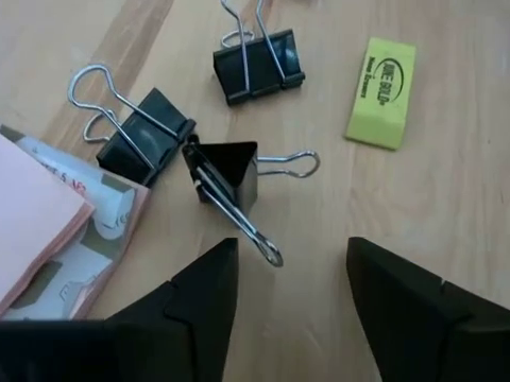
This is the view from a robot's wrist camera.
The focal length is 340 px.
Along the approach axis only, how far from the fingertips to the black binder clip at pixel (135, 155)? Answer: About 1.9 cm.
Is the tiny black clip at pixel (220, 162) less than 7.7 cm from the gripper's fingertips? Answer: Yes.
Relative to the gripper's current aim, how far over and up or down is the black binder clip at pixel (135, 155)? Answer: Left: 5.3 cm and up: 2.6 cm.
